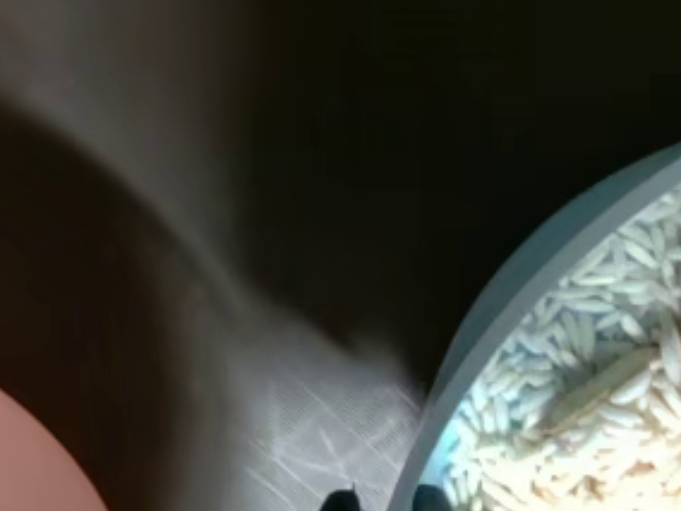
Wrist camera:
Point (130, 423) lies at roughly twelve centimetres from the camera.
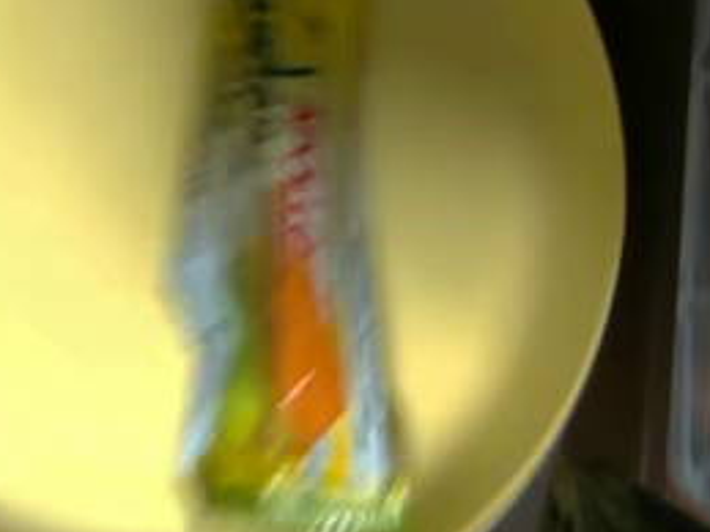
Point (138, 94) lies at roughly eighteen centimetres from the camera.
